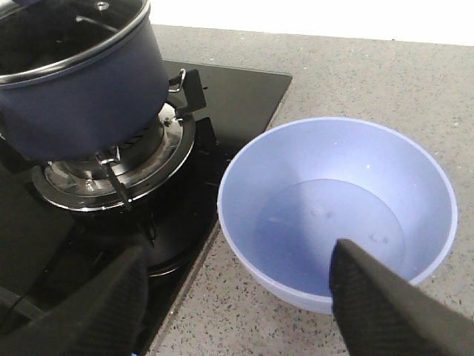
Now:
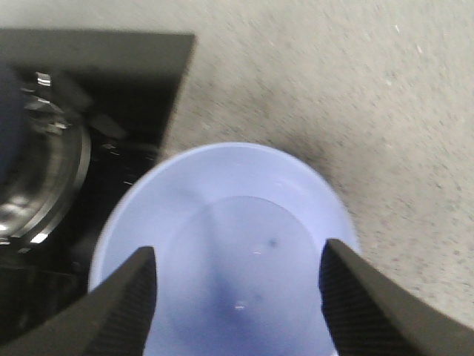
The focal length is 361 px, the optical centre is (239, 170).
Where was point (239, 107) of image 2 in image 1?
hidden
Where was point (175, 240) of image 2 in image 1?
[268, 203]
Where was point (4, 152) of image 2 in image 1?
[151, 105]
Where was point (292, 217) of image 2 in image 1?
[375, 197]
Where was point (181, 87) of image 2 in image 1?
[276, 108]
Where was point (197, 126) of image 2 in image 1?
hidden
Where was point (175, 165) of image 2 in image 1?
[284, 134]
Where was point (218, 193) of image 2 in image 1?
[308, 174]
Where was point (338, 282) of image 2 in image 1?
on the gripper
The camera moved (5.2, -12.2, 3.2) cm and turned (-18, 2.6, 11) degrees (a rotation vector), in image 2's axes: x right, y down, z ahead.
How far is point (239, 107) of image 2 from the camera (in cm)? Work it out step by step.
In image 1: hidden, so can't triangulate
Depth ≈ 32.1 cm
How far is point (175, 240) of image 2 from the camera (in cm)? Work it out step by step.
In image 1: (268, 203)
Lens distortion: small
Without the rotation = (268, 203) rotated by (18, -2.6, -11) degrees = (247, 84)
Disparity in y = 84 - 240 = -156 px
Pixels from centre = 84 - 170 = -86 px
Depth = (focal length * move down - pixels from centre * move ahead) / disparity = (361 * (-12.2) - (-86) * 3.2) / (-156) = (-4404.2 - (-275.2)) / (-156) = -4129 / (-156) = 26.5 cm
